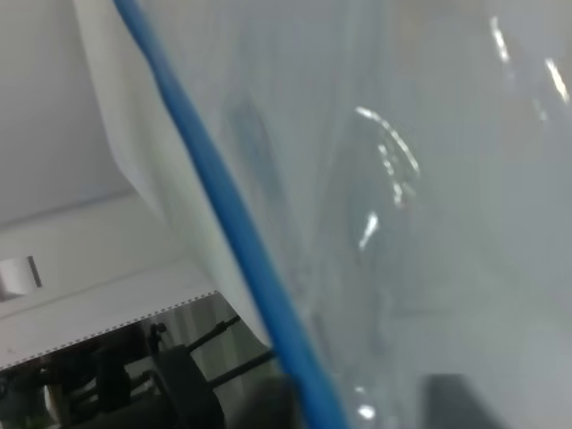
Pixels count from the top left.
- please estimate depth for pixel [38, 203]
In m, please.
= 0.974
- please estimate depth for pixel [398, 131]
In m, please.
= 0.303
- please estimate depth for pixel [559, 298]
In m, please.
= 0.238
